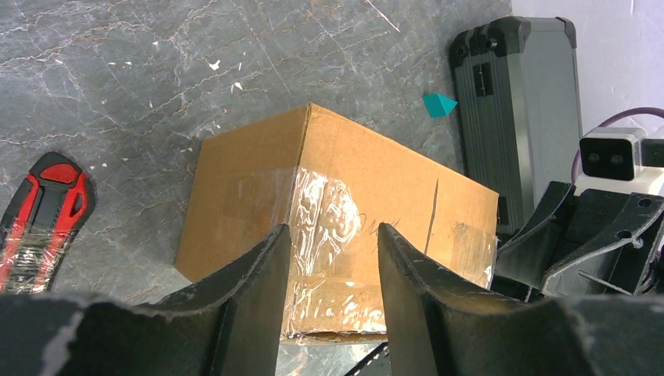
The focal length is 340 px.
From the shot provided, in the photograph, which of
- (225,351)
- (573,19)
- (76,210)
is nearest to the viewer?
(225,351)

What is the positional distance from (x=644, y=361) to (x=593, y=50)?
0.751 m

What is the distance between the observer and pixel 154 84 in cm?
26.0

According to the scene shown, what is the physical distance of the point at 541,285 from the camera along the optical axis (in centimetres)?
23.0

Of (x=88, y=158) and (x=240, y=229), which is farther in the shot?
(x=88, y=158)

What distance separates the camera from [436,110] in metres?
0.465

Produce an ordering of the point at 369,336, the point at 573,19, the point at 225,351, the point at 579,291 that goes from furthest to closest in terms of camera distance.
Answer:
the point at 573,19 → the point at 579,291 → the point at 369,336 → the point at 225,351

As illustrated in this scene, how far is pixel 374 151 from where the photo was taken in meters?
0.196

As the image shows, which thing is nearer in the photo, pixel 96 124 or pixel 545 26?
pixel 96 124

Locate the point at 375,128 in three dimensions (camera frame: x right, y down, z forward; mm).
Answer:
(46, -73, 410)

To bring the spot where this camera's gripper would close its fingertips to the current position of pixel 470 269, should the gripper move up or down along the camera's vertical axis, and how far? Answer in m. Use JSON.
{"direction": "down", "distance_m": 0.040}

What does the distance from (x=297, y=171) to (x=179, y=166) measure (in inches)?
5.91

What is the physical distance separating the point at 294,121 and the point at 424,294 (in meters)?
0.126

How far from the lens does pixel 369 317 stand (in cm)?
19.6

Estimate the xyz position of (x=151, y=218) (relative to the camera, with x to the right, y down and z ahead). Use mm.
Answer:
(-144, 23, 260)

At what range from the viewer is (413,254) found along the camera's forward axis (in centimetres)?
10.5

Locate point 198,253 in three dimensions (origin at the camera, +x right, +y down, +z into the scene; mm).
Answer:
(-99, 46, 241)

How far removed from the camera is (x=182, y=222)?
0.274 meters

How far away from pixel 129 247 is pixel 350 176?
0.183 m

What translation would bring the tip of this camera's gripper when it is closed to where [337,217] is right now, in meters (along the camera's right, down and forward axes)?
(0.002, -0.004, 0.030)

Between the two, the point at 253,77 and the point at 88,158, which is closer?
the point at 88,158

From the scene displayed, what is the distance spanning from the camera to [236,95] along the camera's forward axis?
301 mm

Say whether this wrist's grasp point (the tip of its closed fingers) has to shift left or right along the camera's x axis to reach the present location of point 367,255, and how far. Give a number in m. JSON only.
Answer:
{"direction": "right", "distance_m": 0.019}

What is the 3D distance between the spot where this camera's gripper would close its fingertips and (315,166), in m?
0.039

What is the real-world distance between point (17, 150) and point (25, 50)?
6.4 cm

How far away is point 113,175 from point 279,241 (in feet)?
0.627

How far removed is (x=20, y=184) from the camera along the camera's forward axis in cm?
20.6
